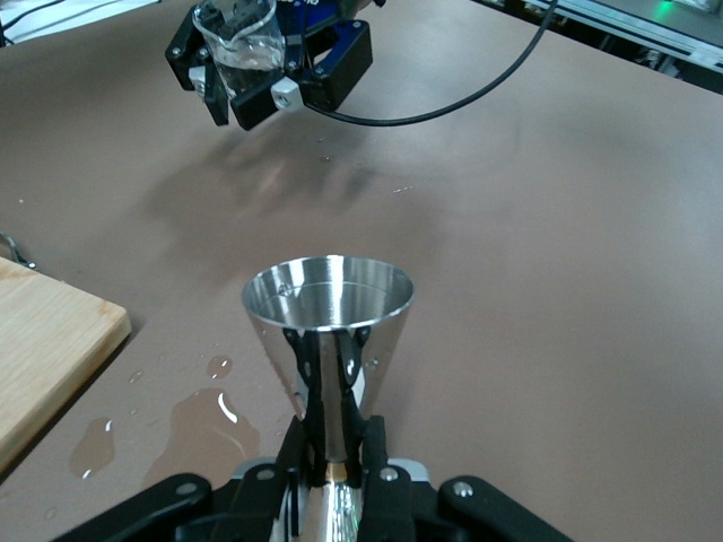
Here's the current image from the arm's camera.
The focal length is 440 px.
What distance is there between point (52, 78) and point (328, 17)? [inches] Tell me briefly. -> Around 11.1 inches, point to point.
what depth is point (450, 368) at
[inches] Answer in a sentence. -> It's about 11.0 inches away.
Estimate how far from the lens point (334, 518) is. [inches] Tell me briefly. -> About 5.1 inches.
